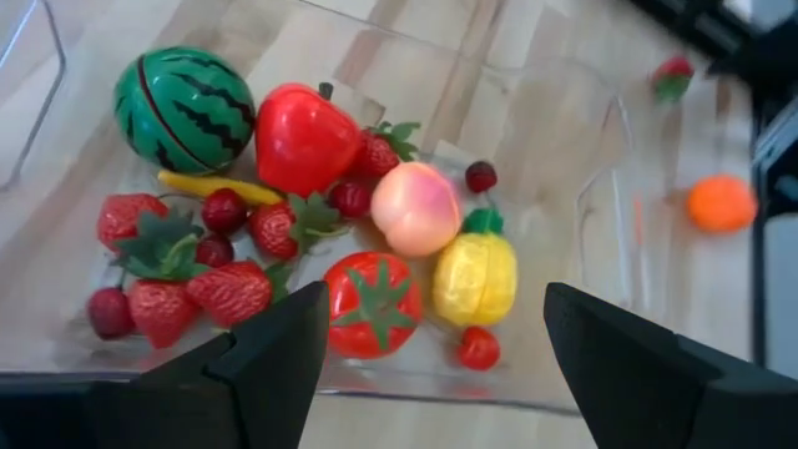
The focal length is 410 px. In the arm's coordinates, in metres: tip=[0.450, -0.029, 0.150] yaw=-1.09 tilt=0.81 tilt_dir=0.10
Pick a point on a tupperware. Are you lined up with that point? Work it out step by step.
Tupperware: at (599, 187)
Going straight down, the gripper lands at: (356, 339)
Error right in the image ≈ 0.211 m
Error up in the image ≈ 0.135 m
Image right, in the arm's axes = (cos(yaw), sin(yaw)) = (cos(-1.09), sin(-1.09)) = (0.462, -0.887)
Image up, in the arm's axes = (-sin(yaw), cos(yaw)) = (0.887, 0.462)
Move = error right · image right + error up · image up = 0.211 · (0.462, -0.887) + 0.135 · (0.887, 0.462) = (0.217, -0.125) m
New position = tip + move = (0.450, -0.029) + (0.217, -0.125) = (0.667, -0.154) m
Length of the move = √(0.217² + (-0.125)²) = 0.250 m
Lined up (within 0.02 m)? 0.250 ≥ 0.02, so no
